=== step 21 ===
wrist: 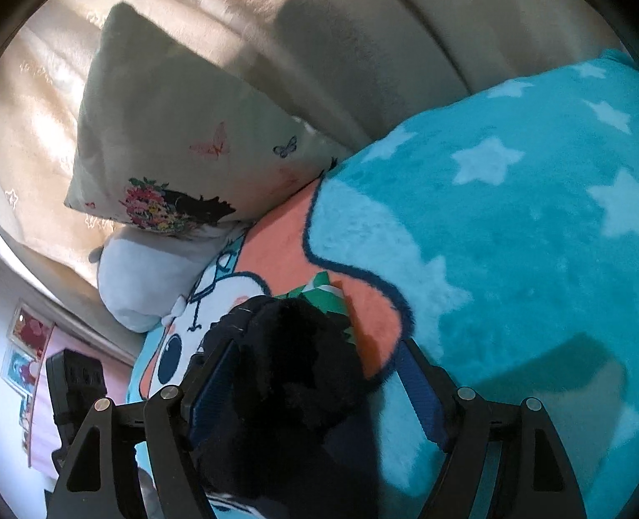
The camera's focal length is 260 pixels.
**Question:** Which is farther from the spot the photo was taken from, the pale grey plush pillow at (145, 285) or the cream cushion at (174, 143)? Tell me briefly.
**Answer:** Looks like the pale grey plush pillow.

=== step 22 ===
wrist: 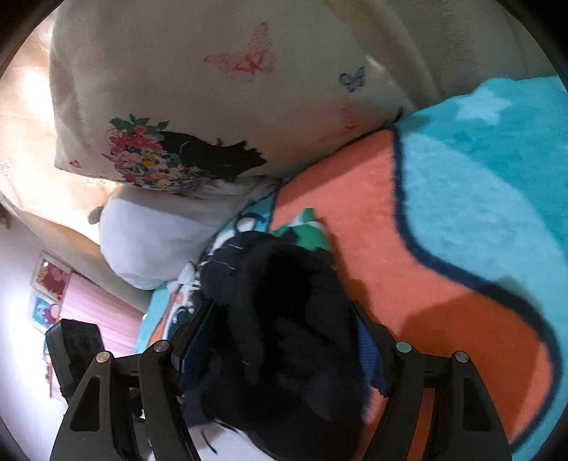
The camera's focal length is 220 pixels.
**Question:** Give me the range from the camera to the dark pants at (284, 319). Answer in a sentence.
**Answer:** Its depth is about 9.7 cm.

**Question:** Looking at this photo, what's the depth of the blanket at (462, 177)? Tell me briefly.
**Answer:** Approximately 8.5 cm.

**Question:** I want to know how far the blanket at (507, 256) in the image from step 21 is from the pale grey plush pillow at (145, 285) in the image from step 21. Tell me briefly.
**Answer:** Estimated: 46.8 cm.

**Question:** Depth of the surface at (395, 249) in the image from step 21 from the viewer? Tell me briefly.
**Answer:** Estimated at 15.9 cm.

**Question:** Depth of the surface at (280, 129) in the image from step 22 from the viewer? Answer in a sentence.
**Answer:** The depth is 13.7 cm.

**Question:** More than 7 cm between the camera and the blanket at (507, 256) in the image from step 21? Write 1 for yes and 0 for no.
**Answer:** 1

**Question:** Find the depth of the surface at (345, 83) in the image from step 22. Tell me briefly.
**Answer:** Somewhere near 11.0 cm.

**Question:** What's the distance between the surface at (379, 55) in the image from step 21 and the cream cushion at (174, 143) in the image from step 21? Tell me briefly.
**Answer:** Roughly 21.7 cm in a straight line.

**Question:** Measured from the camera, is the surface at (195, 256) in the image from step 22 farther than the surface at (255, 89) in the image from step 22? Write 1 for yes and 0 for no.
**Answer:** 1

